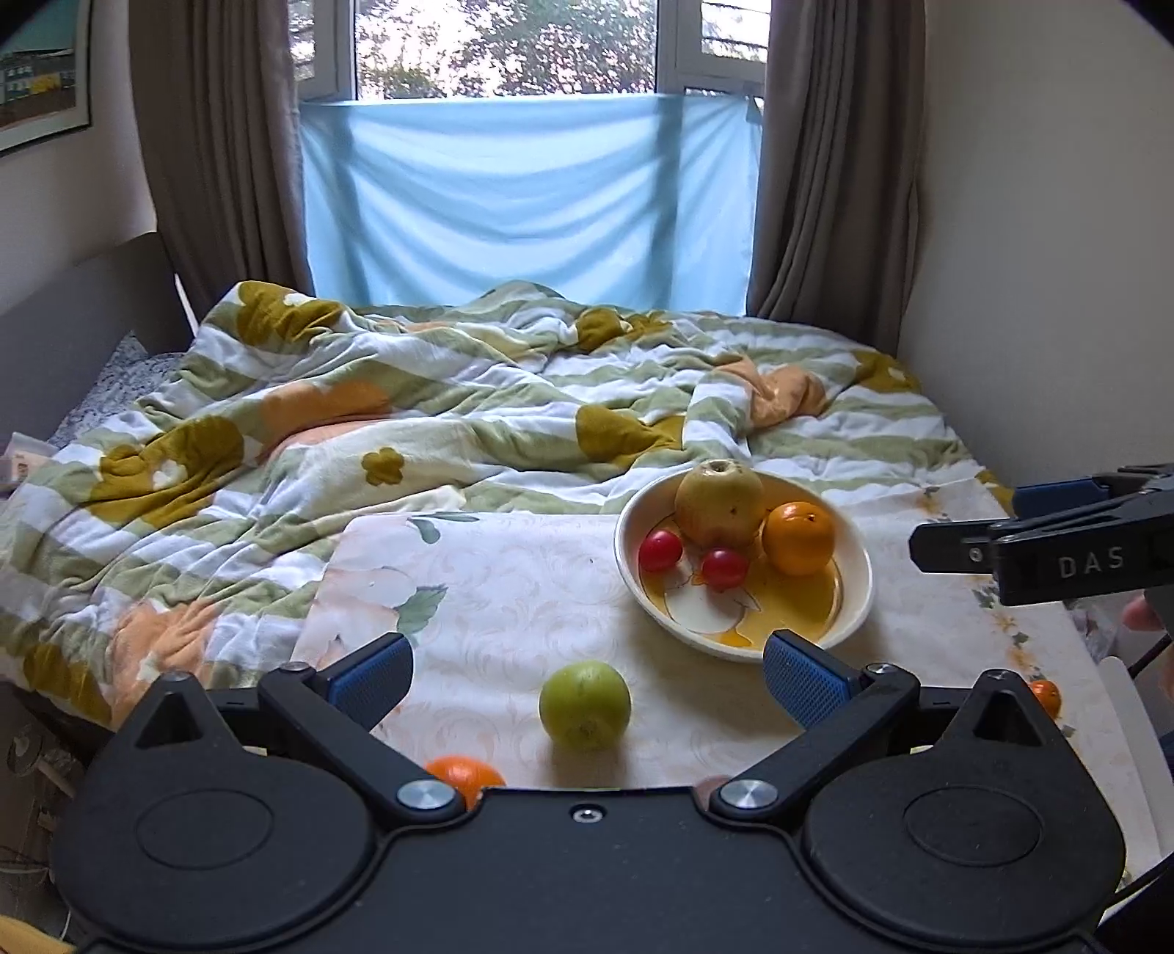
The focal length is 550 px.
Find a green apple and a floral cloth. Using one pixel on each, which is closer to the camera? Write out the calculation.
Green apple: at (585, 704), depth ≈ 27.6 cm
Floral cloth: at (499, 587), depth ≈ 39.3 cm
Depths: 27.6 < 39.3
Closer to the camera: green apple
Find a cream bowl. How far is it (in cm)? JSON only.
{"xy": [858, 565], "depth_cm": 37.6}
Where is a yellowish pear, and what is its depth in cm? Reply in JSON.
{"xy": [720, 503], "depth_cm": 38.7}
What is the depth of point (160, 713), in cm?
6.9
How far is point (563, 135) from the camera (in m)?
1.204
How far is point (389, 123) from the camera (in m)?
1.137
